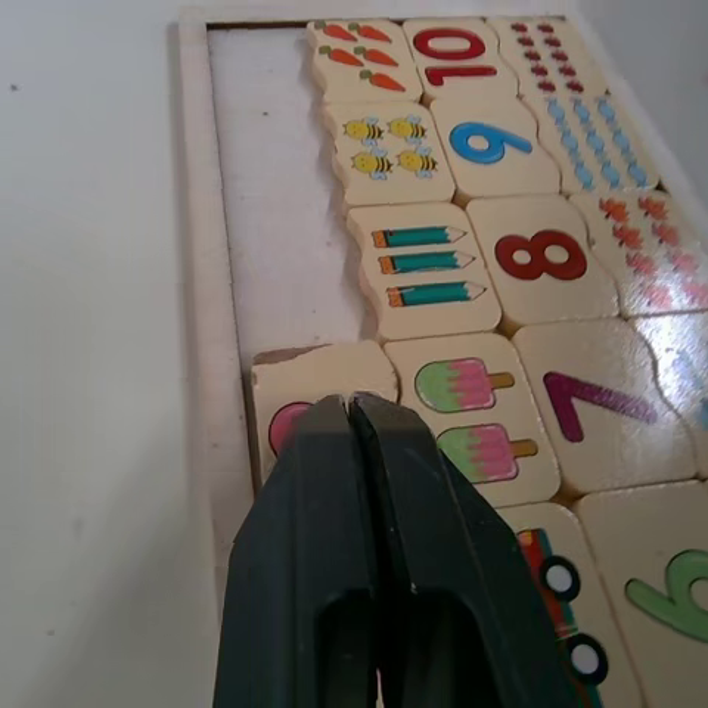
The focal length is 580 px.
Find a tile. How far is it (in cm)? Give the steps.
Location: (617, 435)
Endpoints: (577, 322), (635, 484)
Apparent size = sqrt((635 - 577)**2 + (484 - 322)**2) = 172 px
Real size ~ 3.5 cm
Distance from the camera = focal length * real size / apparent size = 580 * 3.5 / 172 = 11.8 cm
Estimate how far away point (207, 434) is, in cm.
10.8
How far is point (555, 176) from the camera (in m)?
0.146
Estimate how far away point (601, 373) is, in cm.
11.8
